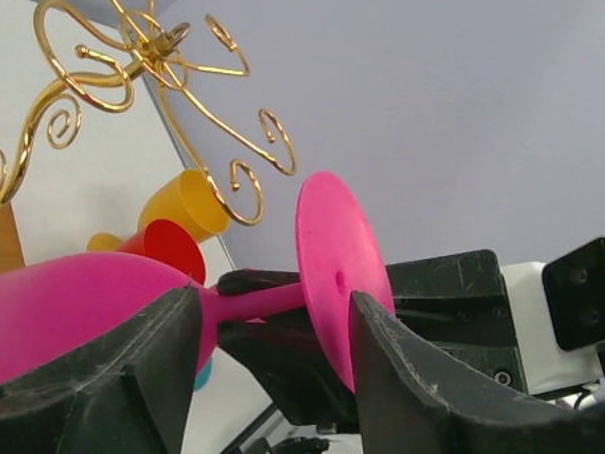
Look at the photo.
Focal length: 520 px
Q: Depth to point column 535, row 409, please. (Unit: millimetres) Leave out the unit.
A: 67
Q: Checking: how far is point column 33, row 149 from my camera right now in millimetres? Leave out the unit.
A: 627
Q: How much distance separates the camera from point column 547, row 351 in millimetres? Leave out the unit.
A: 225
